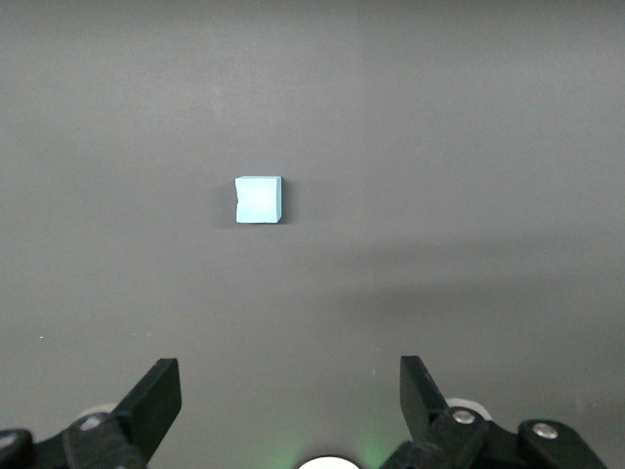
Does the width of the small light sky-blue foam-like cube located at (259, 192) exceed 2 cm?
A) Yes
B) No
A
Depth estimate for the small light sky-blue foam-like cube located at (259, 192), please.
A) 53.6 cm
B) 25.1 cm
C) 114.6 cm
A
